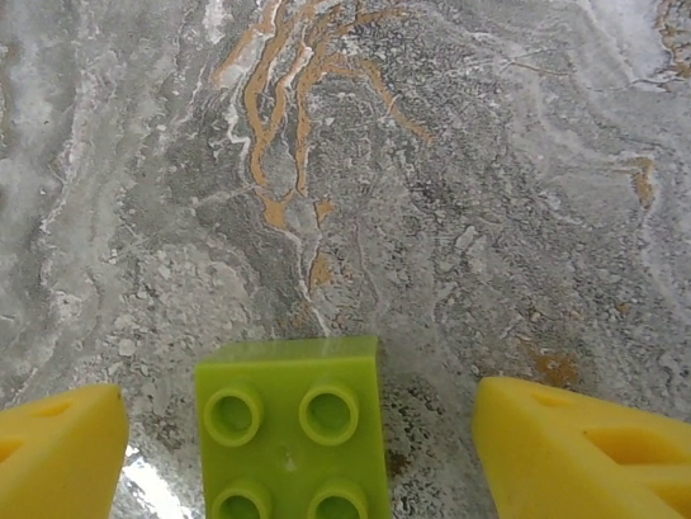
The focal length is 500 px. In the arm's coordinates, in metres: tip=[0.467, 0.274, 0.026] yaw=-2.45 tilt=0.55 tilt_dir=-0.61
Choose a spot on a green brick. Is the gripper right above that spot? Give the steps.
Green brick: pixel (292, 430)
Spot straight below the gripper: (301, 402)
Gap right in the image ≈ 0.000 m
Gap up in the image ≈ -0.001 m
Image right, in the arm's axes = (cos(yaw), sin(yaw)) = (cos(-2.45), sin(-2.45)) = (-0.770, -0.638)
Image up, in the arm's axes = (-sin(yaw), cos(yaw)) = (0.638, -0.770)
Move = gap right * image right + gap up * image up = 0.000 * (-0.770, -0.638) + (-0.001) * (0.638, -0.770) = (-0.001, 0.001) m
Goal = tip + move = (0.467, 0.274) + (-0.001, 0.001) = (0.466, 0.275) m
Distance to move = sqrt((-0.001)^2 + 0.001^2) = 0.001 m
Lined up (within 0.02 m)? 0.001 < 0.02, so yes
